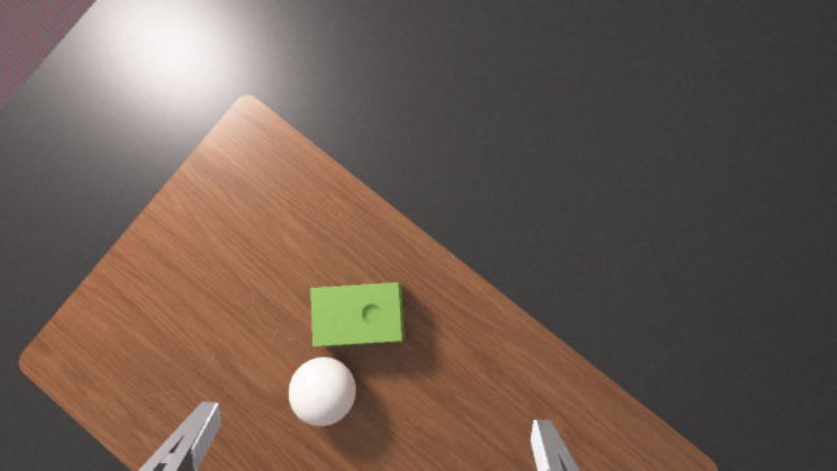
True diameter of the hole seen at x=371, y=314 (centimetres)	1.6 cm
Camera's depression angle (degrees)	84°
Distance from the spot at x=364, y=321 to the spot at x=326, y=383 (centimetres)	5.6 cm
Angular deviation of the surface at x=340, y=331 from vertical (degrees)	90°
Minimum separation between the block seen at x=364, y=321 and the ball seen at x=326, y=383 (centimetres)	1.0 cm
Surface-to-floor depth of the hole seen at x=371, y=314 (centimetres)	0.4 cm
